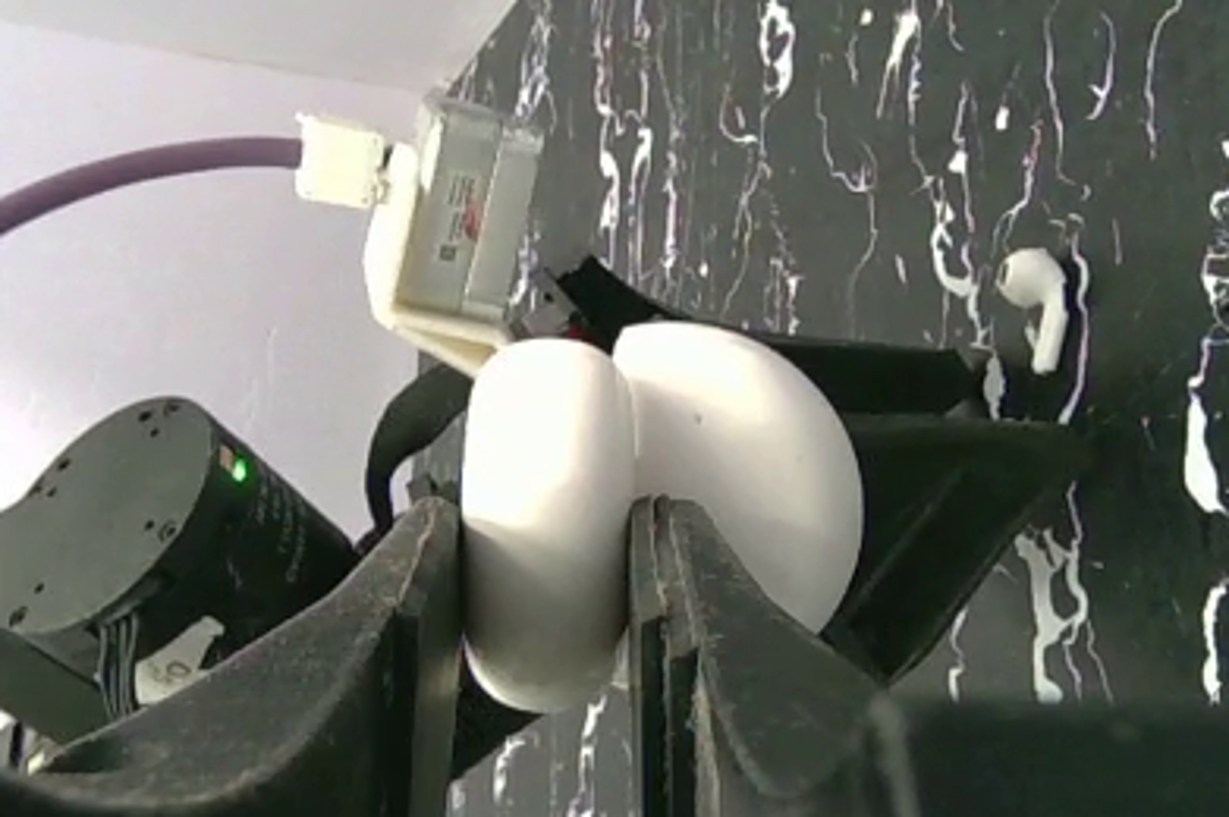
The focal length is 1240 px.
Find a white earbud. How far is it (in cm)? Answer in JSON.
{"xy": [1029, 281], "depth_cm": 32.8}
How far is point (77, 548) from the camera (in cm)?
23.8
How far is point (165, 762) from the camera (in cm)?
7.1
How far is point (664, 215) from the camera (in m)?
0.57
